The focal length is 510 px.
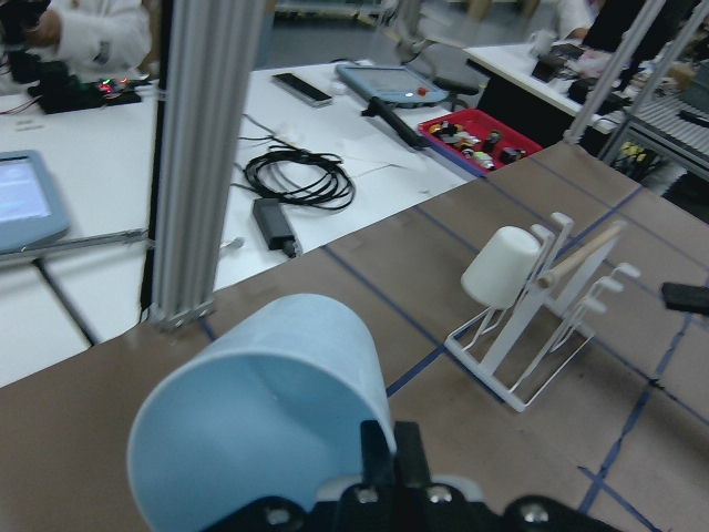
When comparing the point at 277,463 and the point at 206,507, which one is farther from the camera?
the point at 277,463

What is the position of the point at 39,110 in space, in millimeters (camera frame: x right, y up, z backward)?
(-598, 297, -962)

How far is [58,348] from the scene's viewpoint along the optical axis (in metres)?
0.607

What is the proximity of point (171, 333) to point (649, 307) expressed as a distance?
795mm

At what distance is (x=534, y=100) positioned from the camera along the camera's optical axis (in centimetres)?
200.1

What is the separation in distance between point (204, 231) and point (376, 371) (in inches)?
15.22

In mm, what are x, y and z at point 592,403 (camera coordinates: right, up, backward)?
(313, -181, -685)

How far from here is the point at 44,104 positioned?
37.99 inches

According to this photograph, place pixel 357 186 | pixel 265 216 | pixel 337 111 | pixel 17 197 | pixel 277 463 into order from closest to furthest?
pixel 277 463 < pixel 17 197 < pixel 265 216 < pixel 357 186 < pixel 337 111

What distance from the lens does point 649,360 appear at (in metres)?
0.790

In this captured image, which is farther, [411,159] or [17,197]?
[411,159]

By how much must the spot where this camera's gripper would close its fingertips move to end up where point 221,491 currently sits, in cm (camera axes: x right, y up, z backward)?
(-5.7, -1.5, -0.7)

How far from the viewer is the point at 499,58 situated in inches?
84.01

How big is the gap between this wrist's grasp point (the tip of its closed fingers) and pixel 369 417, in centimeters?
3.1

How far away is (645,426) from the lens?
68.3 centimetres

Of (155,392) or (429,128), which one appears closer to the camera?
(155,392)

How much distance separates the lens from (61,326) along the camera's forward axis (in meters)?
0.630

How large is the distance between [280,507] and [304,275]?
0.612m

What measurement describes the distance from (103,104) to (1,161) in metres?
0.308

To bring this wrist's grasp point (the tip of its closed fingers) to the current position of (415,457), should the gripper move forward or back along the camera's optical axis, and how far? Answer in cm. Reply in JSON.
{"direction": "back", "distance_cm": 2.6}

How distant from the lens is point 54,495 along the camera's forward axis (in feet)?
1.398

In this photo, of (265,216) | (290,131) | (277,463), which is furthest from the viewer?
(290,131)

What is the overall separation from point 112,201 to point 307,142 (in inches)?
18.36

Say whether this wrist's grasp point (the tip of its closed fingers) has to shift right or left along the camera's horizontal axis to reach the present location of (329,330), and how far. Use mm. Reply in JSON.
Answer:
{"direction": "left", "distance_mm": 22}

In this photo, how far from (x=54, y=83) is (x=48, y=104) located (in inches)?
1.64

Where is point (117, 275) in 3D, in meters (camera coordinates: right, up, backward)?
(-0.336, -0.010, -0.720)

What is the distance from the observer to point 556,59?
2.085 m
